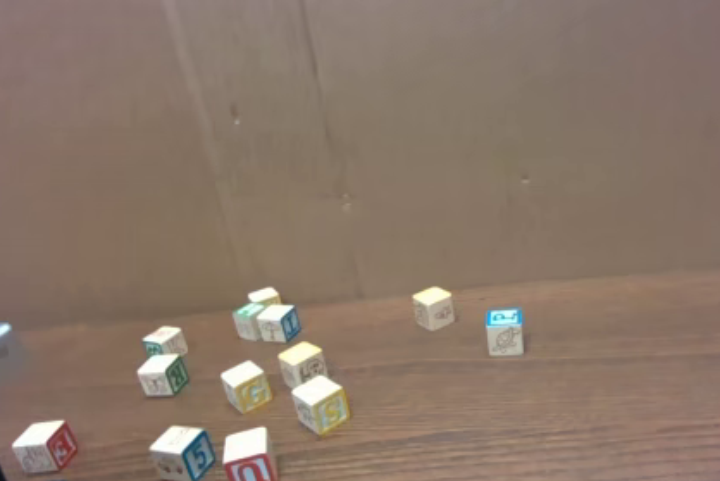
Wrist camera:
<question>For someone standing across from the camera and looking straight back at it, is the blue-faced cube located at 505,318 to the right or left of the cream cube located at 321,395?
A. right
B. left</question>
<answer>B</answer>
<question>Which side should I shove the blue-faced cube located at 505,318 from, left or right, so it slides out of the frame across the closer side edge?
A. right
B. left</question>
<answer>B</answer>
